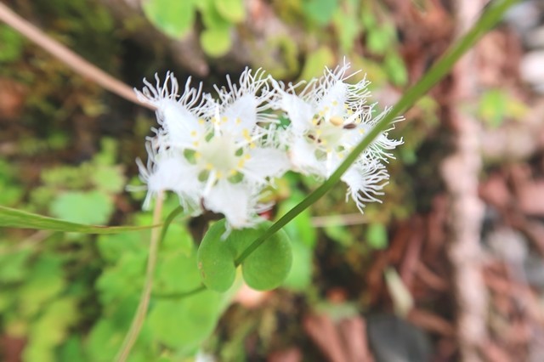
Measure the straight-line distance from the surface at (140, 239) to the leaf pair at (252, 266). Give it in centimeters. 5.3 cm
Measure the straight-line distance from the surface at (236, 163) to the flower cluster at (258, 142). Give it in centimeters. 0.5 cm
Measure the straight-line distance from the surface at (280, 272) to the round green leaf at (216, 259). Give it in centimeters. 1.0 cm
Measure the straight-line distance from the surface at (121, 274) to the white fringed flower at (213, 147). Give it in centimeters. 5.2 cm
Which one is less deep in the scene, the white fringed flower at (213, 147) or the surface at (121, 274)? the white fringed flower at (213, 147)
